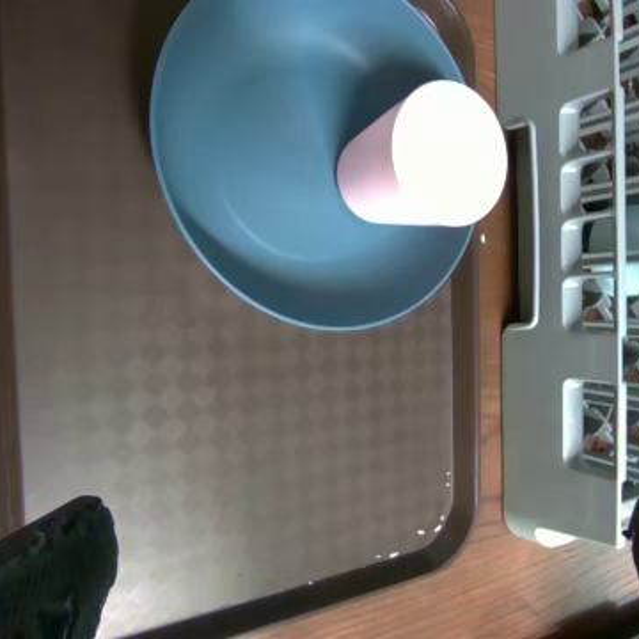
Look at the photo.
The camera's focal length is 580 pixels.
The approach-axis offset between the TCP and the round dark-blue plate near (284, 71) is 30 centimeters.
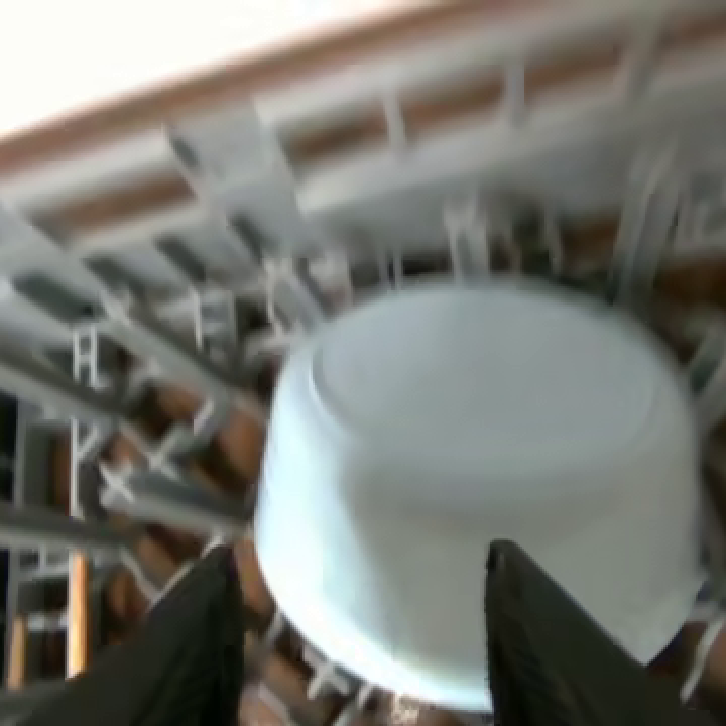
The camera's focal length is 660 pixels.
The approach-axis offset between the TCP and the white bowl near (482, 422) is 5 centimeters.
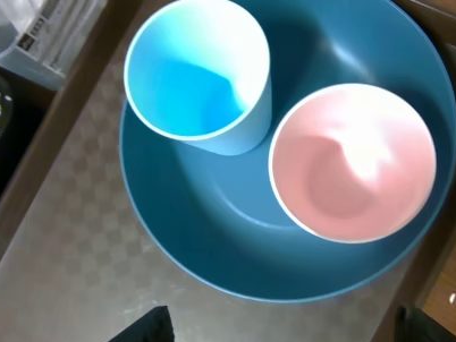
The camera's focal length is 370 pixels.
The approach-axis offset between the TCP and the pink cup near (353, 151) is 12 centimeters.
